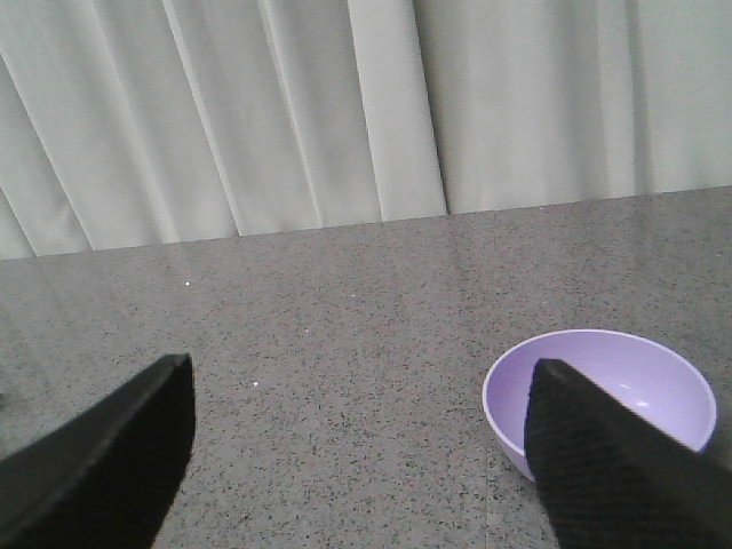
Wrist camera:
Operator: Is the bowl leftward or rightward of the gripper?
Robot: Looks like right.
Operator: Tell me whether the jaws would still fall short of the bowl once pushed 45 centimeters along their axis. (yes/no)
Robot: No.
